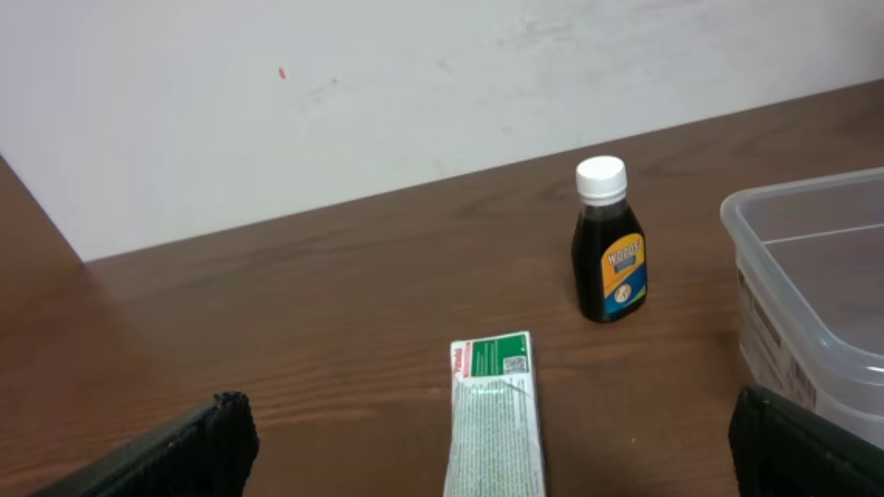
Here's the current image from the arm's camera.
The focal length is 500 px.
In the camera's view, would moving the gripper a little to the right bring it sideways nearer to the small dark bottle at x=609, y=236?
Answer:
yes
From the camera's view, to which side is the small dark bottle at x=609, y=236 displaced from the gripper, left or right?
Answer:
right
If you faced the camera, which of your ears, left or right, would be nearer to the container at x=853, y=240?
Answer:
left
